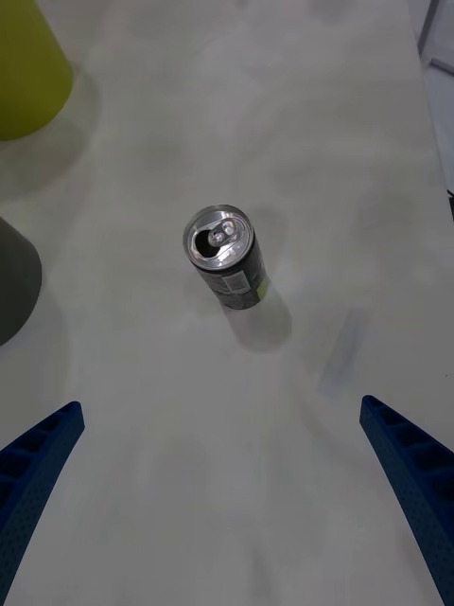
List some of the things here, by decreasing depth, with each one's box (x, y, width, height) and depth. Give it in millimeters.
- yellow-green cylindrical container: [0, 0, 72, 140], 443 mm
- black soda can: [183, 205, 85, 105], 268 mm

